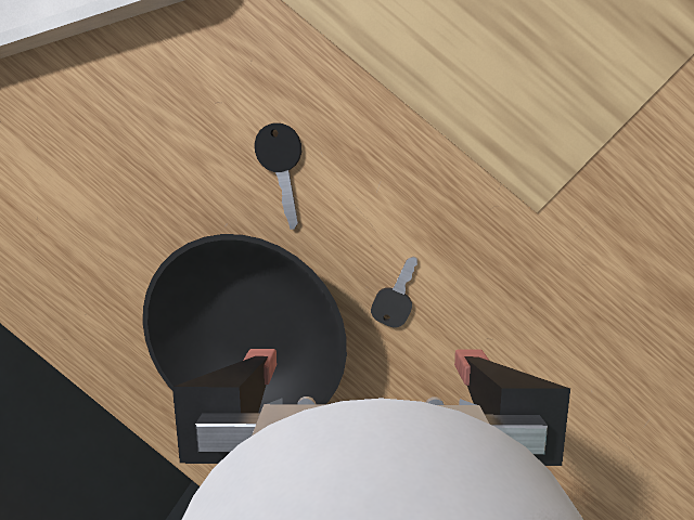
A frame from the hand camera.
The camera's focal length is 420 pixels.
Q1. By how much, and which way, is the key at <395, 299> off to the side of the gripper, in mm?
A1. Maybe 18 millimeters right.

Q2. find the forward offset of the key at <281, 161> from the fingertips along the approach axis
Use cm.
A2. Roughly 7.2 centimeters.

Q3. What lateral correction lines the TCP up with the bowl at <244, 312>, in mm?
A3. About 69 millimeters left, I think.

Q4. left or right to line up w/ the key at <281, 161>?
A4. Easy: left.

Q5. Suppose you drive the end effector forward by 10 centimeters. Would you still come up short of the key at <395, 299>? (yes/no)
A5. no

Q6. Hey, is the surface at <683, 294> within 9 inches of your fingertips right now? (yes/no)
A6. yes

